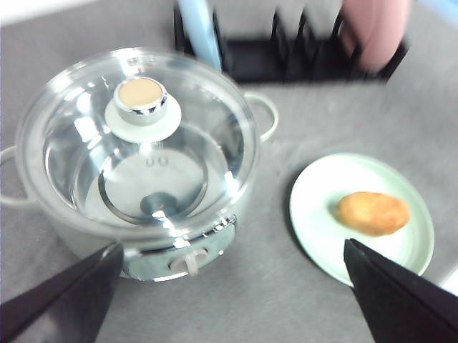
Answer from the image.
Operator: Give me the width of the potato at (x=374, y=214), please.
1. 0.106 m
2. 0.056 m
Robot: 2.
